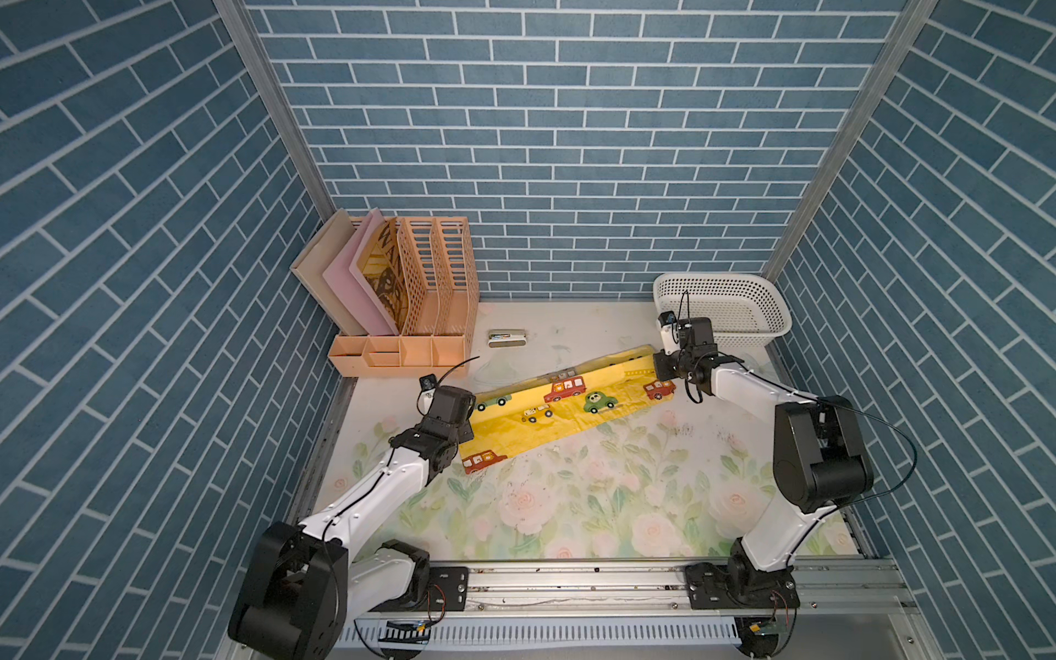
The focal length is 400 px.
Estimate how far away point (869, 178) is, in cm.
83.9
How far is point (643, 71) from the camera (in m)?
0.795
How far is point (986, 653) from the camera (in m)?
0.622
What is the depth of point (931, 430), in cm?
69.9
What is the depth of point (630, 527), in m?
0.824
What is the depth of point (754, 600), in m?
0.686
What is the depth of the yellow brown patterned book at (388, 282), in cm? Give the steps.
True size ≈ 23.7 cm
Edges: (377, 236), (398, 329)
Size in the image = sqrt((398 - 377)^2 + (329 - 236)^2) = 95 px
Distance = focal length * true size / size in the image = 400 * 23.7 / 95 = 99.8 cm
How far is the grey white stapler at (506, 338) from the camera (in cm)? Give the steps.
True size ≈ 11.3 cm
Edges: (486, 338), (527, 338)
Size in the image = 527 - 486 = 41 px
Distance = focal length * true size / size in the image = 400 * 11.3 / 41 = 110.2 cm
